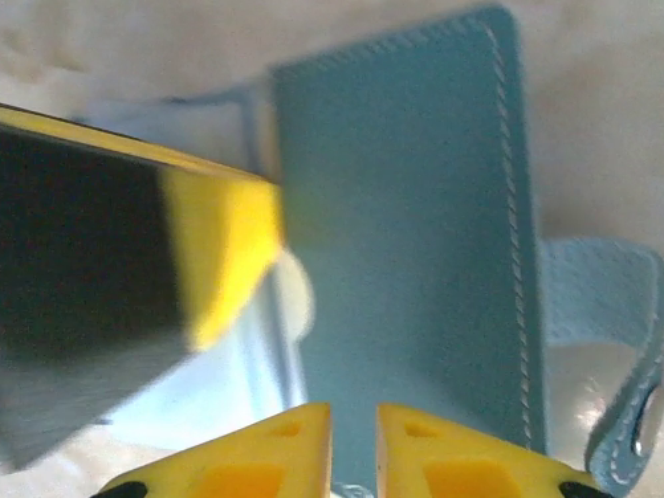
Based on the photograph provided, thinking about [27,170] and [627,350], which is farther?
[627,350]

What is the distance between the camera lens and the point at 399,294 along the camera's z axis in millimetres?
118

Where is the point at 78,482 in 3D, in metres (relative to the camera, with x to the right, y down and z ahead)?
(-0.103, 0.096, 0.218)

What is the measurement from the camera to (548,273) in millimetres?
107

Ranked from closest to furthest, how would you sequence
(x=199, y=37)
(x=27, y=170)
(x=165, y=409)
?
1. (x=27, y=170)
2. (x=199, y=37)
3. (x=165, y=409)

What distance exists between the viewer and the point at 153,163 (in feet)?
0.28

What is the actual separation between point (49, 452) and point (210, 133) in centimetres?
8.9

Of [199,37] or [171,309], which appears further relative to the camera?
[199,37]

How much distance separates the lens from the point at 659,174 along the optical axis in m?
0.09

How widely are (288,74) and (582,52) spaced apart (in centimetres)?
6.6

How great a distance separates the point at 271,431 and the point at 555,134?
0.08 meters

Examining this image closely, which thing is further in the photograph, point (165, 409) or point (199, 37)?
point (165, 409)

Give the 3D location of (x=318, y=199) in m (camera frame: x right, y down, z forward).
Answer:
(-0.003, -0.012, 0.125)

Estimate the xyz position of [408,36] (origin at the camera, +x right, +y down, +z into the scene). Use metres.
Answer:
(0.016, -0.045, 0.109)

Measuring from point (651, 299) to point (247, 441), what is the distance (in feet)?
0.26

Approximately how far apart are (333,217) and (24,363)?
6.8 centimetres

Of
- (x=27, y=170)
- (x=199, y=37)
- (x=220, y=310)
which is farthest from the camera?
(x=199, y=37)

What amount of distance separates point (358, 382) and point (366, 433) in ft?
0.04

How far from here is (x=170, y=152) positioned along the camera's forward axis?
12.9 cm

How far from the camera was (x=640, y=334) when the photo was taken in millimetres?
100

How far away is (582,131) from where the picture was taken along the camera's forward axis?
100mm

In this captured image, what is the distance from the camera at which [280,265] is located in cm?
13.5

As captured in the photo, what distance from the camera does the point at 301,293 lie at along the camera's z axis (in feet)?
0.44
